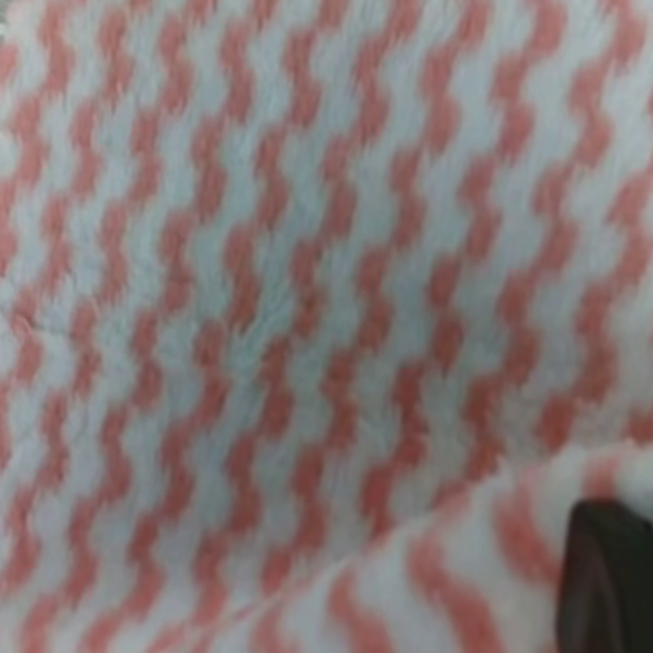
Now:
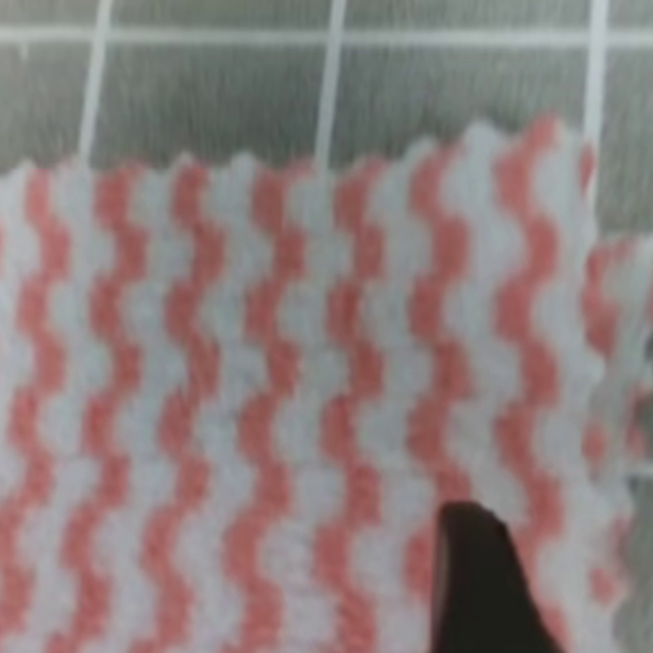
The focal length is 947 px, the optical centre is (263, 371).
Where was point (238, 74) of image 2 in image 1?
out of view
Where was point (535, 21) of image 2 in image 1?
out of view
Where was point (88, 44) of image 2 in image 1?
out of view
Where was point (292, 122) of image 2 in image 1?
out of view
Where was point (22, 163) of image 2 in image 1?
out of view
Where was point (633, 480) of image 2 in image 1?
out of view
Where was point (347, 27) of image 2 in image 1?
out of view
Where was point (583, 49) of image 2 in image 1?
out of view
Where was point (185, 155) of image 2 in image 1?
out of view
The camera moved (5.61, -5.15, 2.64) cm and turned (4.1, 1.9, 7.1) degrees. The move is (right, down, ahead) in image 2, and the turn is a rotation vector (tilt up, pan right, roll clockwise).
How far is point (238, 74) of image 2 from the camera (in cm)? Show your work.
Match in image 1: out of view, so can't triangulate
Depth ≈ 18.6 cm
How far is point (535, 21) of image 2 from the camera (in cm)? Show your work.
Match in image 1: out of view, so can't triangulate
Depth ≈ 17.6 cm
